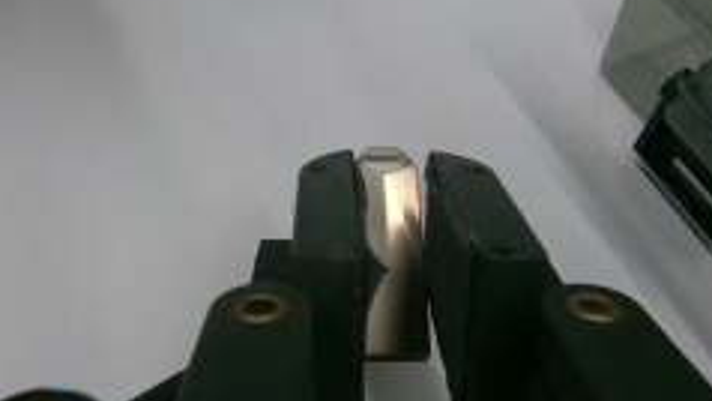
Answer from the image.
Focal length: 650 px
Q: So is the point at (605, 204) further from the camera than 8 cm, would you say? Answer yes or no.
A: yes
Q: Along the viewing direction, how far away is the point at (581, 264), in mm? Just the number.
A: 127
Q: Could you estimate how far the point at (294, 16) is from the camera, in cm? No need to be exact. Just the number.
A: 16
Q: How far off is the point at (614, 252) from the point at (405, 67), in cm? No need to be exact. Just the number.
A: 6
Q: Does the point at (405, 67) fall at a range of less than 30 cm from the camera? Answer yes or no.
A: yes
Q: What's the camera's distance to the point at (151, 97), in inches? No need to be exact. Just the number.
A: 6
